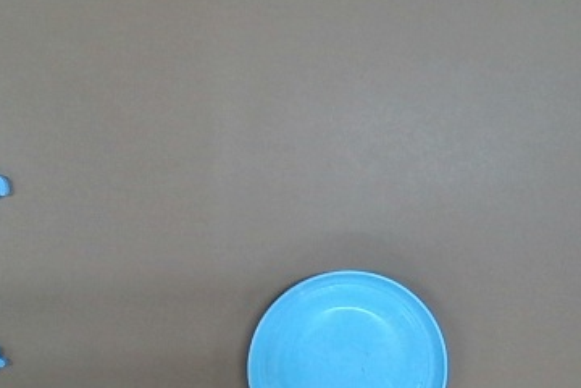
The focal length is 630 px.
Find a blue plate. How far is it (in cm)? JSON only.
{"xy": [349, 367], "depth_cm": 63.4}
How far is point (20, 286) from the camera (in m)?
0.633
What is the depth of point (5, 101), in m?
0.614
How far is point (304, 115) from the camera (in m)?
0.614
